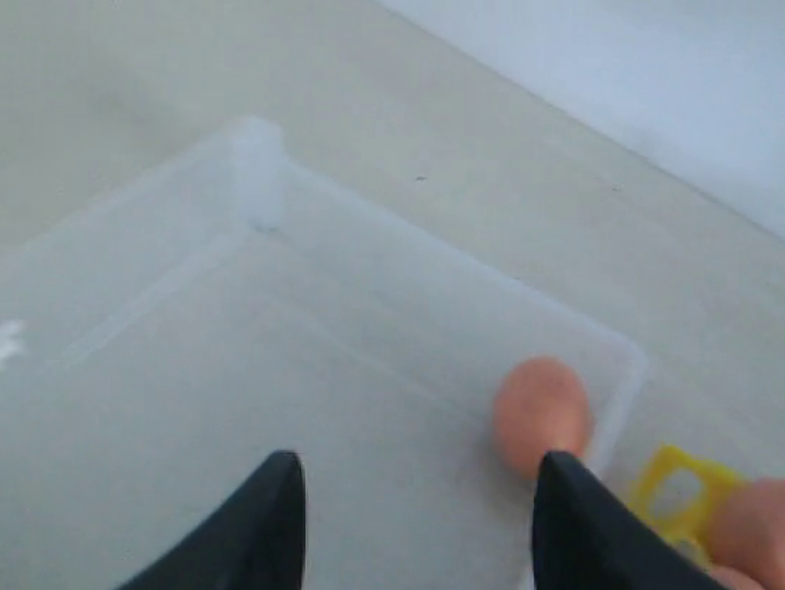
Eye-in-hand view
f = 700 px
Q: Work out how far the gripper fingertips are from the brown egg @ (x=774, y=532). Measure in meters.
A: 0.188 m
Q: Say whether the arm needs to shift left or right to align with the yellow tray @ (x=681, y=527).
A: right
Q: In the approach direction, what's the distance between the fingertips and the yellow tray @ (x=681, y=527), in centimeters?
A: 13.4 cm
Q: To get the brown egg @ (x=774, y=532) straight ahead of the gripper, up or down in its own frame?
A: down
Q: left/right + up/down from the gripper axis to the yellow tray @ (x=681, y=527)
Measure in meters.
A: 0.104 m to the right, 0.108 m down
